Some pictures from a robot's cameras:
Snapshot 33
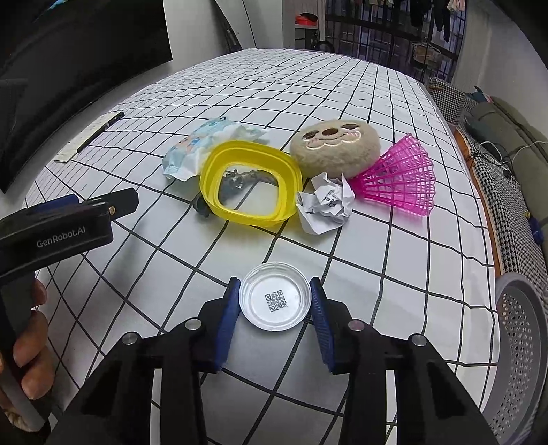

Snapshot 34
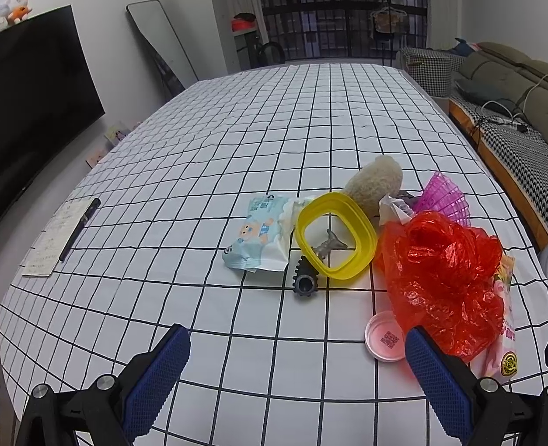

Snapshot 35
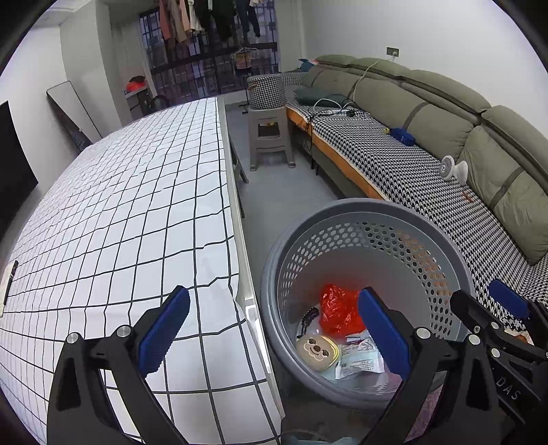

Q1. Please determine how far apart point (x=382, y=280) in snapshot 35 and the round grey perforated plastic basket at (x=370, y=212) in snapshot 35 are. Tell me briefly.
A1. Around 14.0 cm, point to point.

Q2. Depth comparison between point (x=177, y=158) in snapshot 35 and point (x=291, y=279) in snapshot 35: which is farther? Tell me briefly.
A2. I think point (x=177, y=158) in snapshot 35.

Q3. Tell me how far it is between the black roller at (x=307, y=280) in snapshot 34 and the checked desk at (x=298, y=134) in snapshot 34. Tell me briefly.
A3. About 30.2 cm, straight-line.

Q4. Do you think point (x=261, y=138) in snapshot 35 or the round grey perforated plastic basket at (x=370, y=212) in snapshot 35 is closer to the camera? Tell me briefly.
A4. I'd say the round grey perforated plastic basket at (x=370, y=212) in snapshot 35.

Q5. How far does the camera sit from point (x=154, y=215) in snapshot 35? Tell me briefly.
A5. 25.7 cm.

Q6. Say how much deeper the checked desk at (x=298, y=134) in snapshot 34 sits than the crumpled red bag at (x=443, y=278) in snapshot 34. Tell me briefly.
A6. Approximately 30.3 cm.

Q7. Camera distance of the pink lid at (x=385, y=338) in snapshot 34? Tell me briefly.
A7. The depth is 17.9 cm.

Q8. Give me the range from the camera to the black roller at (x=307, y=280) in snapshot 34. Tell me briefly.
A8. 22.0 cm.

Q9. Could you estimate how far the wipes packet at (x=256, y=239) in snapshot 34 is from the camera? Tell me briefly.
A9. I'd estimate 23.5 cm.

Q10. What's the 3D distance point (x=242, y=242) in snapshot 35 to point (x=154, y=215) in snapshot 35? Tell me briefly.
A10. Close to 14.2 cm.

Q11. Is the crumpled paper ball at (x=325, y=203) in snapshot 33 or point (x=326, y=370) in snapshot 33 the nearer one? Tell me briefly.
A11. That would be point (x=326, y=370) in snapshot 33.

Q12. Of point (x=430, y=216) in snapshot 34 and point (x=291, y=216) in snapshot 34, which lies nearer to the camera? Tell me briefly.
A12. Point (x=430, y=216) in snapshot 34 is nearer the lens.

